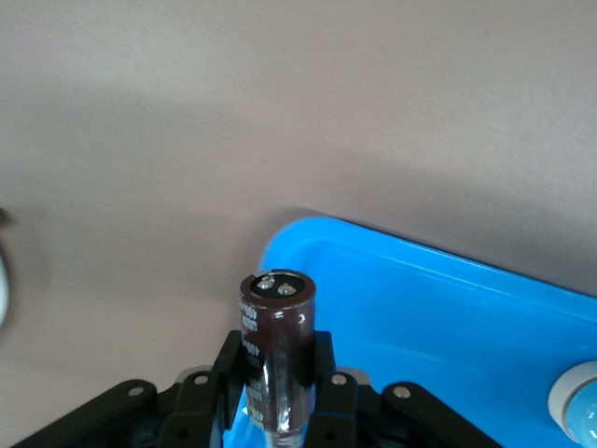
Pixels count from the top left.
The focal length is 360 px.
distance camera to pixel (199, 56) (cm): 22.8
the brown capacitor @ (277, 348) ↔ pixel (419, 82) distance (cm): 17.9
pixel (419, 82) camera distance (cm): 22.0
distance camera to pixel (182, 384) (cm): 11.6
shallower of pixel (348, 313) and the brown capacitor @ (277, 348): brown capacitor @ (277, 348)
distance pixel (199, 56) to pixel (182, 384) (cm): 19.6
